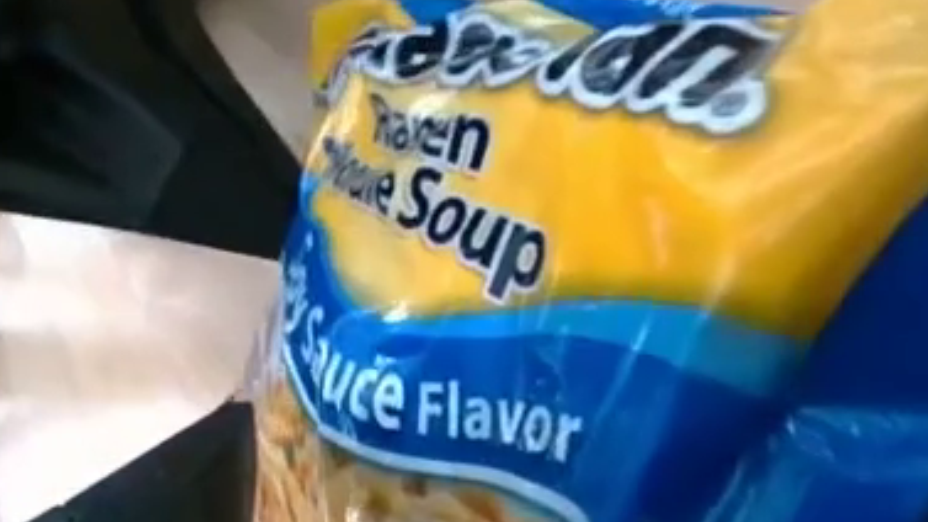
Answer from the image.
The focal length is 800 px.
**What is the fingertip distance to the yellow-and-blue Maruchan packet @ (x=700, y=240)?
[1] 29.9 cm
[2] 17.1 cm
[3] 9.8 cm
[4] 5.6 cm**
[4]

